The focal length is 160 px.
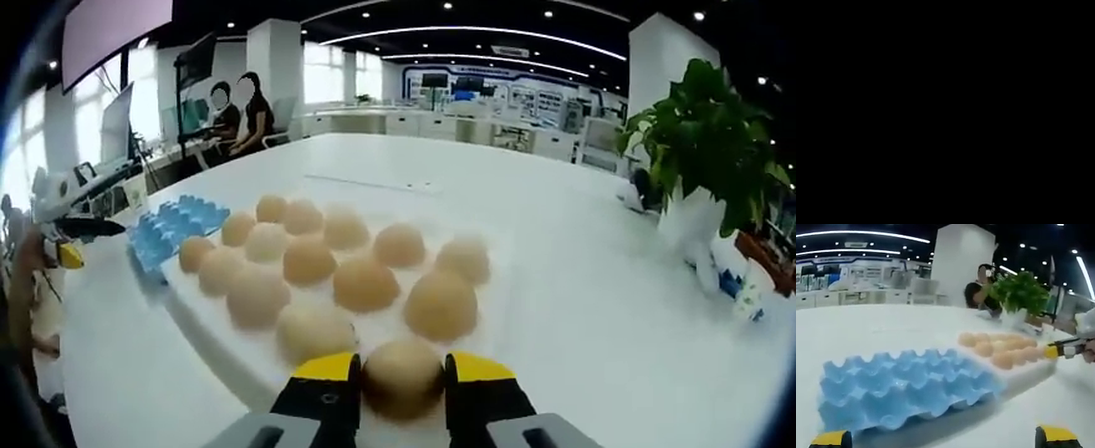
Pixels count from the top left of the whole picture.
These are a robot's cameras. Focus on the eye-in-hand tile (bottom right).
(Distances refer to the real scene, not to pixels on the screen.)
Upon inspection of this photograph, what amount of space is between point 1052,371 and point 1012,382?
214 mm

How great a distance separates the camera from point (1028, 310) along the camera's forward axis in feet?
2.711

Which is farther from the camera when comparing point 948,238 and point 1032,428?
point 948,238

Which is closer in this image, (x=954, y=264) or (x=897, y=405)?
(x=897, y=405)

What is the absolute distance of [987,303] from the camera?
1.045m

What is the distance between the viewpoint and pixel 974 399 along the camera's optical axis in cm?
18.9

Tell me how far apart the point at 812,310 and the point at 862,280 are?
8.404 feet

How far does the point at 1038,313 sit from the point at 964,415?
2.836 ft

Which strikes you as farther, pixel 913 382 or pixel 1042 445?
pixel 913 382

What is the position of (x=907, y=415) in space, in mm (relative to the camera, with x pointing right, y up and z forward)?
(-36, -74, 138)

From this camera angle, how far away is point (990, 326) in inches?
30.69

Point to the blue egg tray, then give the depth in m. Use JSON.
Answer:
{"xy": [907, 391], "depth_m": 0.171}

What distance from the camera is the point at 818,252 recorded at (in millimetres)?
4097

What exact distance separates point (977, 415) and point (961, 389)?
0.041m

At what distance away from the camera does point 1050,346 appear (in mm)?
378

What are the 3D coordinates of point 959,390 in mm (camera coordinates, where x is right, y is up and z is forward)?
(19, -73, 212)

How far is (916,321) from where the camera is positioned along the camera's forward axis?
2.122ft

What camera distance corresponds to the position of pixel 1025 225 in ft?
9.280
